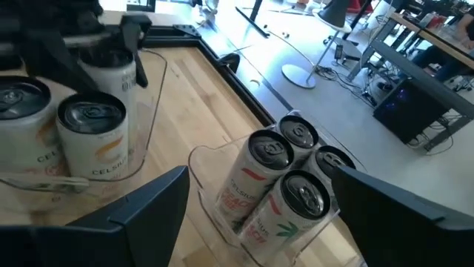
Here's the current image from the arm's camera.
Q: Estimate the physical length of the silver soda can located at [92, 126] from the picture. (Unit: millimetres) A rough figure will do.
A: Judging from the image, the silver soda can located at [92, 126] is about 83 mm long.
